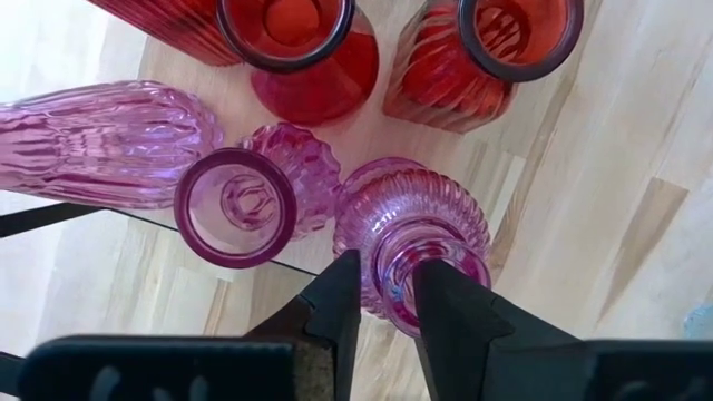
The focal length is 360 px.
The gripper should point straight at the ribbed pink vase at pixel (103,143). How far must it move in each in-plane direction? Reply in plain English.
About 11.1 centimeters left and 3.0 centimeters up.
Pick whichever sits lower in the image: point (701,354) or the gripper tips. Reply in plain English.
Point (701,354) is lower in the image.
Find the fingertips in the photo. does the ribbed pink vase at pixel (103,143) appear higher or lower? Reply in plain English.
In the photo, the ribbed pink vase at pixel (103,143) appears higher than the fingertips.
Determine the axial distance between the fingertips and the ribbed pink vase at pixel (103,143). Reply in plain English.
4.3 centimeters more.
